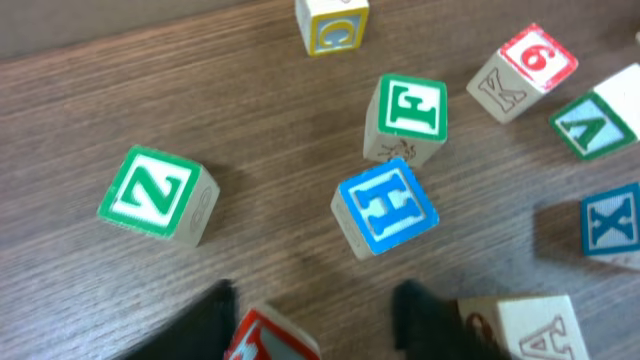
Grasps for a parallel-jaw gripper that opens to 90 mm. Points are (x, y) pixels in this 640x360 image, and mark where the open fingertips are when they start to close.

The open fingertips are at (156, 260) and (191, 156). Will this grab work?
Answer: Yes

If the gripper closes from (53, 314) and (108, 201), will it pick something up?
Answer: No

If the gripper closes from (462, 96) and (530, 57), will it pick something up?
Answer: Yes

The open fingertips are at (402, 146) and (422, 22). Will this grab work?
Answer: No

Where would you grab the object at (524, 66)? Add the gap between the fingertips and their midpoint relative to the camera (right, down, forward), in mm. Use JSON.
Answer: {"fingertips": [[493, 149], [509, 29]], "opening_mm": 78, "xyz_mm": [95, -50, 168]}

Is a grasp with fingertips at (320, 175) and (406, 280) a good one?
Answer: Yes

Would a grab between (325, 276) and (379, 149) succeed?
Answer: No

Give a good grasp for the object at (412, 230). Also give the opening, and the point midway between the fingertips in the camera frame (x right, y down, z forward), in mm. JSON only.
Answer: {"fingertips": [[297, 234], [446, 195]], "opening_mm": 70, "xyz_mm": [24, 15, 143]}

